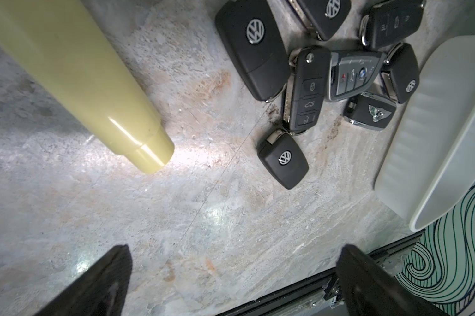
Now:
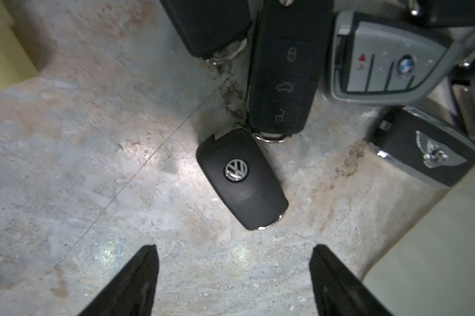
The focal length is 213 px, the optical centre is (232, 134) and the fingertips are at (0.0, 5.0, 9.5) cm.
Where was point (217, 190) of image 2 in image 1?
[273, 173]
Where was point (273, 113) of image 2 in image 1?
[302, 120]
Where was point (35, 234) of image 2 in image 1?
[154, 245]
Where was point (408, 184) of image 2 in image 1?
[362, 131]
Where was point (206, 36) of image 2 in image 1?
[270, 90]
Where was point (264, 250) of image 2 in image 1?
[292, 198]
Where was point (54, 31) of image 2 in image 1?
[169, 107]
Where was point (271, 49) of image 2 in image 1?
[302, 86]
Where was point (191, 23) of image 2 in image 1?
[263, 86]
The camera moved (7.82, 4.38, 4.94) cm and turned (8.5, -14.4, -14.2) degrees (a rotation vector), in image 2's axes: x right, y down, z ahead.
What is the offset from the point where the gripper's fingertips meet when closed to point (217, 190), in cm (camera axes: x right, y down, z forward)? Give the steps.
In image 1: (273, 173)
Lens distortion: small
Without the rotation = (273, 173) rotated by (-8.5, 14.4, 14.2) degrees = (319, 229)
Disparity in x = 319 − 217 = 102 px
Pixels from centre = 319 − 232 = 87 px
Depth = (focal length × move right − pixels from centre × move ahead) ÷ disparity = (213 × 7.82 − 87 × 4.94) ÷ 102 = (1665.66 − 429.78) ÷ 102 = 1235.88 ÷ 102 = 12.1 cm
Right of the camera ≈ -0.8 cm
Down from the camera ≈ 3.0 cm
From the fingertips = (right, down, depth) − fingertips = (-0.8, 3.0, 12.1) − (0.0, 5.0, 9.5) = (-0.8, -2.0, 2.6) cm
Is that point where the fingertips would close? no
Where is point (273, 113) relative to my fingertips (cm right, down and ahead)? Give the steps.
In image 1: (302, 120)
Lens distortion: small
Without the rotation = (302, 120) rotated by (-8.5, 14.4, 14.2) degrees = (366, 179)
Disparity in x = 366 − 273 = 93 px
Pixels from centre = 366 − 232 = 134 px
Depth = (focal length × move right − pixels from centre × move ahead) ÷ disparity = (213 × 7.82 − 134 × 4.94) ÷ 93 = (1665.66 − 661.96) ÷ 93 = 1003.7 ÷ 93 = 10.8 cm
Right of the camera = (x − centre x) × depth ÷ focal length = (273 − 232) × 10.8 ÷ 213 = 2.1 cm
Down from the camera = (y − centre y) × depth ÷ focal length = (113 − 134) × 10.8 ÷ 213 = -1.1 cm
From the fingertips = (right, down, depth) − fingertips = (2.1, -1.1, 10.8) − (0.0, 5.0, 9.5) = (2.1, -6.1, 1.3) cm
Is that point where the fingertips would close? no
